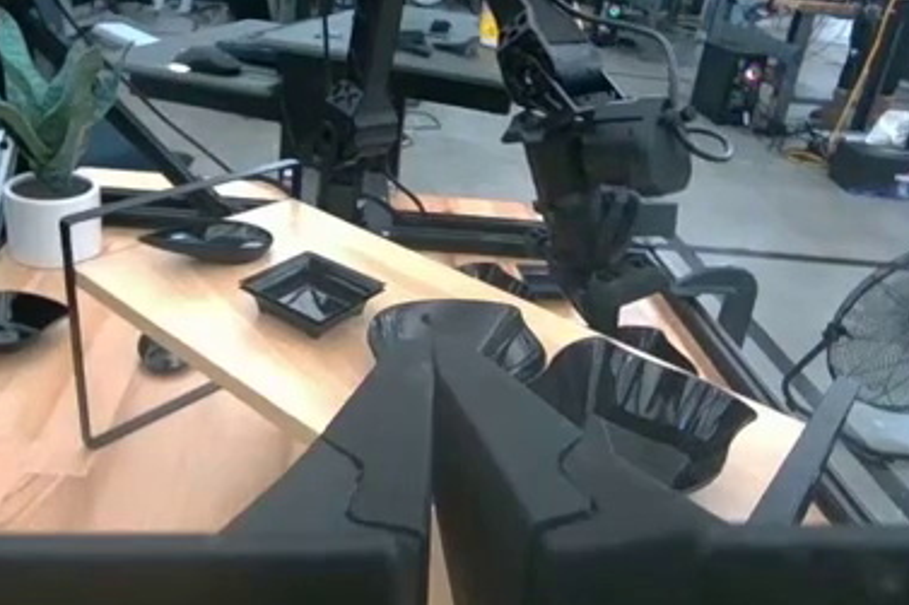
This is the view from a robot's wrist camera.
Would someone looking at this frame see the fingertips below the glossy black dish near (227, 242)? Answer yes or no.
yes

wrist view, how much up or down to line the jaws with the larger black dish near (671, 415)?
15 cm down

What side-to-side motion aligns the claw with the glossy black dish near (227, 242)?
10 cm to the left

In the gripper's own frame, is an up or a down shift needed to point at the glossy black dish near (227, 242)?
down

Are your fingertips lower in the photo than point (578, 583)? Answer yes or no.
no

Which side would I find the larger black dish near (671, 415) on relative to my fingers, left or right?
right

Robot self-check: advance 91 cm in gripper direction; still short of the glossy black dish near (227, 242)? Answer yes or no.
no

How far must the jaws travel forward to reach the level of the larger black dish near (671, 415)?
22 cm

